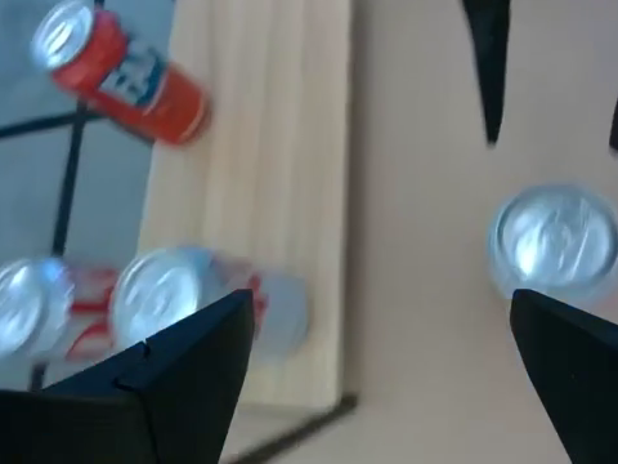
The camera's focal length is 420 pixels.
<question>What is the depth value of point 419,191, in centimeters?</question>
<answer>33.9 centimeters.</answer>
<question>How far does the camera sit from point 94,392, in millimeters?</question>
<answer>60 millimeters.</answer>
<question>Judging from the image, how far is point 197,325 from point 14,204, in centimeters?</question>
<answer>208.3 centimeters.</answer>
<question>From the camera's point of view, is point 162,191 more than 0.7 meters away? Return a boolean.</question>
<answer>False</answer>
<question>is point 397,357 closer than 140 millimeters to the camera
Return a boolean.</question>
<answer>False</answer>
